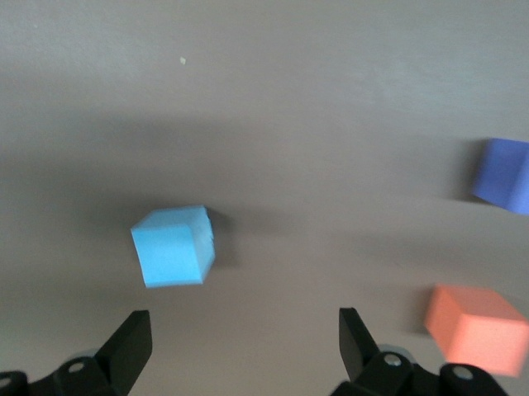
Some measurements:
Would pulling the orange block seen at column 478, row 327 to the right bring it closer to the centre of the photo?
No
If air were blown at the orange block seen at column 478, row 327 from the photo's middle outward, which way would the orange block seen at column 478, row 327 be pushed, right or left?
Right
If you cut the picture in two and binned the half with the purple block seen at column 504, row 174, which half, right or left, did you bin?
Right
